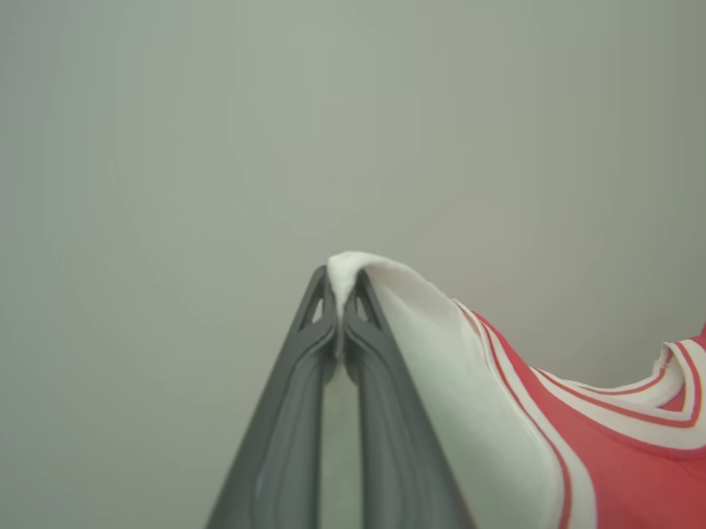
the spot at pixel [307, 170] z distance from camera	39 centimetres.
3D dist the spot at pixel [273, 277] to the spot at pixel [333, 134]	17 centimetres.
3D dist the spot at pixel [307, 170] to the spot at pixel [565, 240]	34 centimetres.
